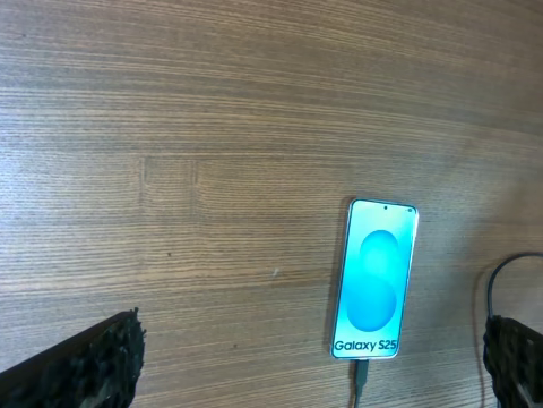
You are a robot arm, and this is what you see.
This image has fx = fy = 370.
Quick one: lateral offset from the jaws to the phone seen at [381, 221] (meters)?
0.056 to the right
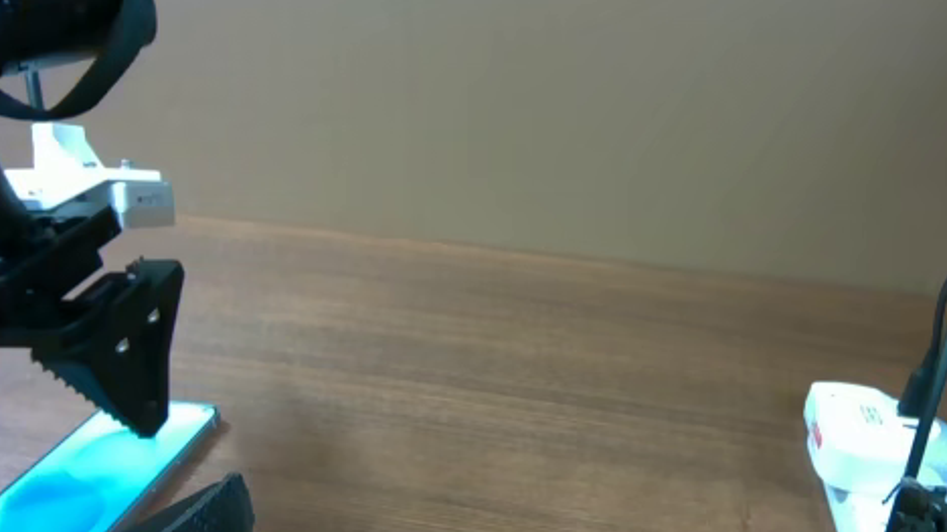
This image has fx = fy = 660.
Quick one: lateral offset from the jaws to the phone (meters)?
0.242 to the left
